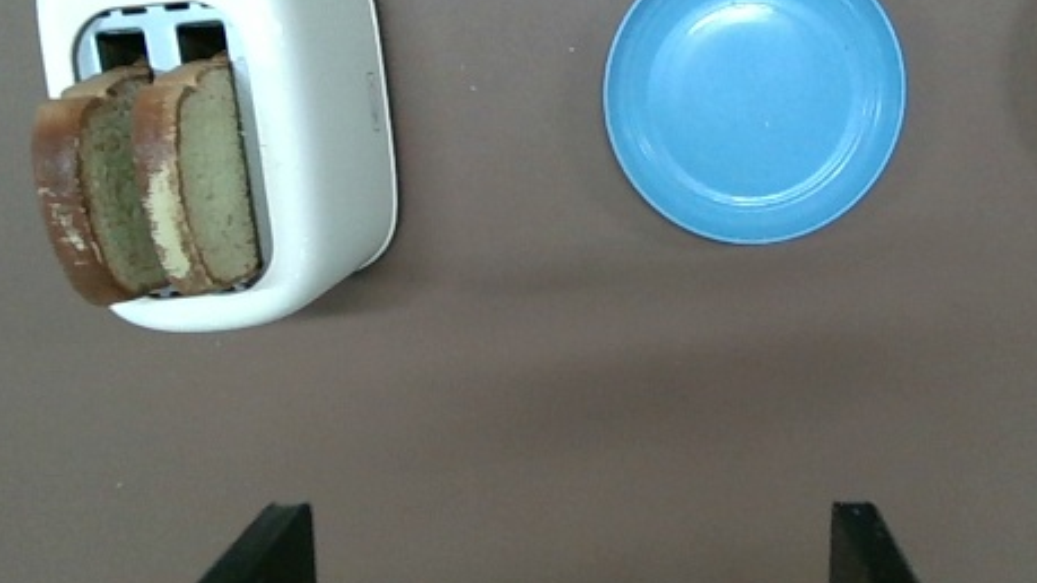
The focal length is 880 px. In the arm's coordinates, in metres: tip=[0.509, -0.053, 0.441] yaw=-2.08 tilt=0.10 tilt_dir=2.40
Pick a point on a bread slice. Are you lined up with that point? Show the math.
Bread slice: at (89, 193)
Spot straight below the gripper: (630, 162)
Gap right in the image ≈ -0.237 m
Gap up in the image ≈ 0.022 m (measured in the arm's xy plane; from this camera angle, the point appears below the landing spot)
Image right, in the arm's axes = (cos(yaw), sin(yaw)) = (cos(-2.08), sin(-2.08)) = (-0.487, -0.873)
Image up, in the arm's axes = (-sin(yaw), cos(yaw)) = (0.873, -0.487)
Move = gap right × image right + gap up × image up = -0.237 × (-0.487, -0.873) + 0.022 × (0.873, -0.487) = (0.135, 0.196) m
Goal = tip + move = (0.509, -0.053) + (0.135, 0.196) = (0.644, 0.143) m
Distance to move = √(0.135² + 0.196²) = 0.238 m
Lined up (within 0.02 m)? 0.238 ≥ 0.02, so no
